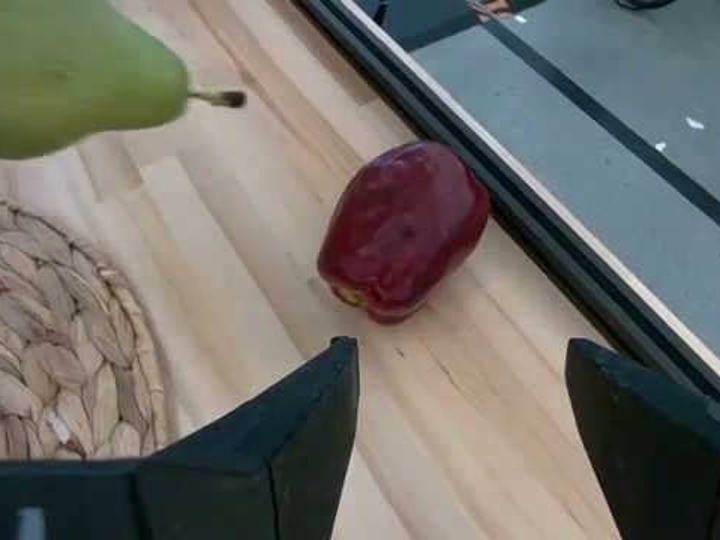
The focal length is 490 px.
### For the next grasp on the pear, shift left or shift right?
left

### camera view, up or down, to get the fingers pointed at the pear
up

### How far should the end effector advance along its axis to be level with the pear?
84 mm

